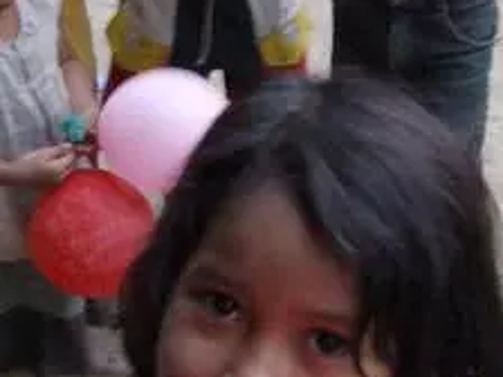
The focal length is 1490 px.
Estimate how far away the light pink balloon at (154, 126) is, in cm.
189.6
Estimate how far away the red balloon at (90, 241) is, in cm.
200.6
